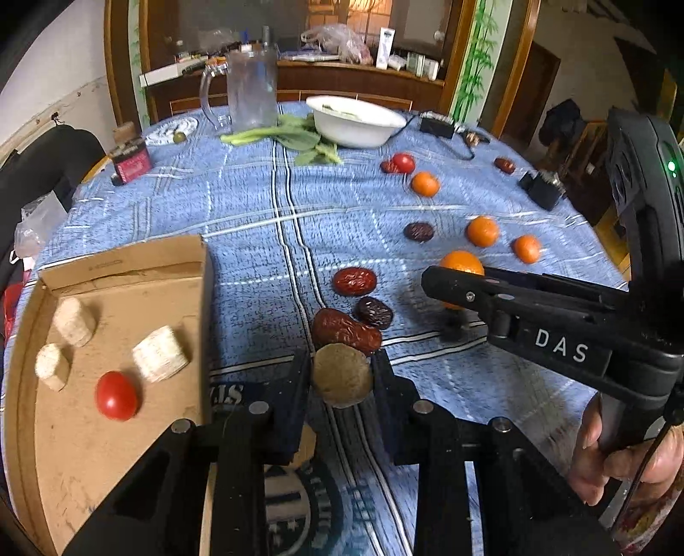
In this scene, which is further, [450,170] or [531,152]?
[531,152]

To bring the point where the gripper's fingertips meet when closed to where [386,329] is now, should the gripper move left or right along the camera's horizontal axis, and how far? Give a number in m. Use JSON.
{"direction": "right", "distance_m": 0.032}

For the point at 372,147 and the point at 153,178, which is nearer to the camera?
the point at 153,178

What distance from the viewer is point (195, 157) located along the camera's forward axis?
0.305 meters

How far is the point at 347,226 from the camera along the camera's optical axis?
0.772ft

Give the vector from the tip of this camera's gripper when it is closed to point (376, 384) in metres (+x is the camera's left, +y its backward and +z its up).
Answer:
(-0.014, 0.034, -0.002)

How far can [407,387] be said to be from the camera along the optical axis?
9.1cm

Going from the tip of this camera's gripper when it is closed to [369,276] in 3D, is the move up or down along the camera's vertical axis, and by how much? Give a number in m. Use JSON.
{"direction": "up", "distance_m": 0.043}

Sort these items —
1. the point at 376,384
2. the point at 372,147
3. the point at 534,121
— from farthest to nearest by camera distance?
the point at 534,121, the point at 372,147, the point at 376,384

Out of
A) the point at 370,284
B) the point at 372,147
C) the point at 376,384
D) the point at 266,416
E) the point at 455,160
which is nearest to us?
the point at 266,416

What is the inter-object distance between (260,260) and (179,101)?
3.550 feet

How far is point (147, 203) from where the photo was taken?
223 millimetres

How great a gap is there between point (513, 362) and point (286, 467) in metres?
0.180

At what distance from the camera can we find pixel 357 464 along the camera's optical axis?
0.404 feet

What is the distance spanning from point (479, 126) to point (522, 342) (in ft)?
4.062

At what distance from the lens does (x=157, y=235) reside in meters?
0.211

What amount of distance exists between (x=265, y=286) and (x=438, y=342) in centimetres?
13.3

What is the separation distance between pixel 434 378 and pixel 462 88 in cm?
116.8

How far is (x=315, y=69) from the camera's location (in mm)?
645

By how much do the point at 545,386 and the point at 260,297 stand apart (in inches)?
9.51

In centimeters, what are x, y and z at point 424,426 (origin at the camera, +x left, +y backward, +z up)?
(-2.6, -7.0, -4.3)

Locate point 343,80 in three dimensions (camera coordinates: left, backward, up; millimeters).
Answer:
(-10, -684, 698)

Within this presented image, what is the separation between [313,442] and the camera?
0.119m

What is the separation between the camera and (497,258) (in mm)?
242

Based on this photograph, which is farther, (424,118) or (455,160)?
(424,118)

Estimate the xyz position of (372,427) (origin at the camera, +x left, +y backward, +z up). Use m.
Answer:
(-0.018, -0.138, -0.082)

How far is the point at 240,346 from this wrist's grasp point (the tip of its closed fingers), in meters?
0.072
